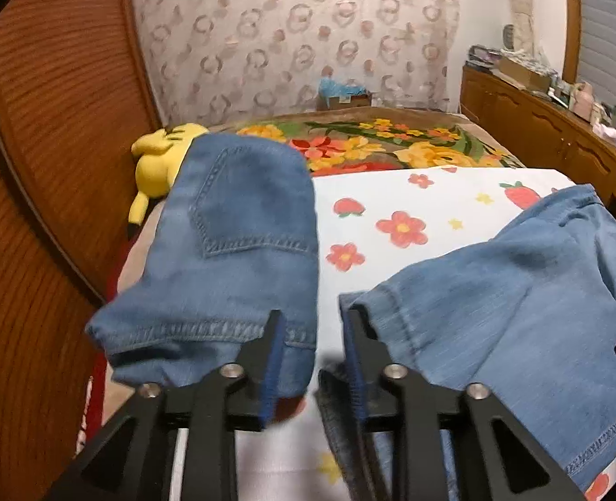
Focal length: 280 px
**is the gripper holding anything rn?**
no, jaws look open and empty

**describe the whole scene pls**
A bedroom seen from just behind a black two-jaw gripper, with blue denim clothing spread on a bed with a white strawberry-and-flower print sheet. A yellow plush toy and a floral blanket are further back, in front of a patterned curtain. There's wood paneling on the left and a wooden cabinet with assorted items on top at the right.

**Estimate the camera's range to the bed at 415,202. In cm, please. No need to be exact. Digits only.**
29

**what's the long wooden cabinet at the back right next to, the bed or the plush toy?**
the bed

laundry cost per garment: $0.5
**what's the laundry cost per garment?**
$0.5

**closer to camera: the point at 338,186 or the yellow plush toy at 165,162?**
point at 338,186

